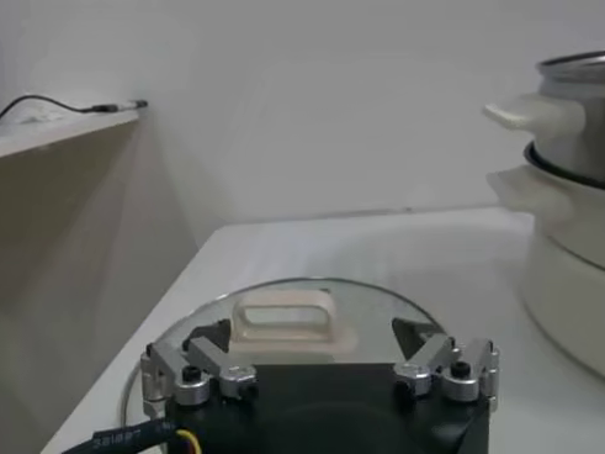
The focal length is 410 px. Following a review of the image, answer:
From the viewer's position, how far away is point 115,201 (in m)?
0.702

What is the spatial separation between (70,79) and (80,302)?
0.415m

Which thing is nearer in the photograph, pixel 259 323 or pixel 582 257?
pixel 582 257

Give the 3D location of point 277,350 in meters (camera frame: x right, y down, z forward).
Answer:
(-0.021, 0.103, 0.334)

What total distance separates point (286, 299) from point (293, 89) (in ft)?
1.285

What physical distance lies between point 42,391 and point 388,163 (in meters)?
0.883

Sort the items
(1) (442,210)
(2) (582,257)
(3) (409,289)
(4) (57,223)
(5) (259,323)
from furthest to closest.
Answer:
(4) (57,223) → (1) (442,210) → (3) (409,289) → (5) (259,323) → (2) (582,257)

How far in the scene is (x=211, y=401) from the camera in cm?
15.5

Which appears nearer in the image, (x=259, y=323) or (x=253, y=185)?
(x=259, y=323)

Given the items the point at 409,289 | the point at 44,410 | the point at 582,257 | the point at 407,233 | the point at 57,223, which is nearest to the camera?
the point at 582,257

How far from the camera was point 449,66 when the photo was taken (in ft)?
1.906

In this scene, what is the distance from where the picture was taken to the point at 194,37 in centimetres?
60.2

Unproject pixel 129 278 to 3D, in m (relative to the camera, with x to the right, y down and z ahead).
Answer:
(-0.326, 0.096, 0.753)

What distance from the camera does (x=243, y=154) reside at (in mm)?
657

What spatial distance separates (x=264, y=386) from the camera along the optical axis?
16.3cm

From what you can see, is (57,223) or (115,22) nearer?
(115,22)

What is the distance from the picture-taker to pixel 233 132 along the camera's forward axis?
0.646 m

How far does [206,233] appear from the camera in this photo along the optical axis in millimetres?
709

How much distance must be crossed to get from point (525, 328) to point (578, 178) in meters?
0.152

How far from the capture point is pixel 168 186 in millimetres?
687

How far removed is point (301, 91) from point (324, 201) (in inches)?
6.93

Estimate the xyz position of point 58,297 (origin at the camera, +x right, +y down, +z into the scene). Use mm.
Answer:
(-482, 140, 779)

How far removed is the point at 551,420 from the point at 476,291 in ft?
0.547
